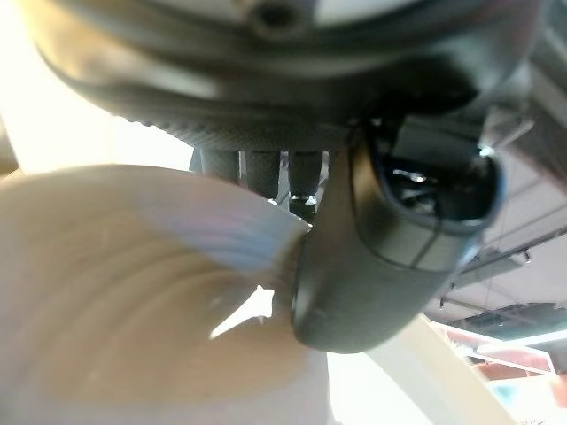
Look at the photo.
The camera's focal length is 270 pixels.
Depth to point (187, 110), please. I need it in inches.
2.3 inches.
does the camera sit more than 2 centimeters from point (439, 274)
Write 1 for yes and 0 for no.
1
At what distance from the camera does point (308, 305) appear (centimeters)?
7.7 centimeters.
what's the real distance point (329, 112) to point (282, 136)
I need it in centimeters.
1.3 centimeters.
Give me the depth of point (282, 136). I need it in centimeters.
6.4 centimeters.
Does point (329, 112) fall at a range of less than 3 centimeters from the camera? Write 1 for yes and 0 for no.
0
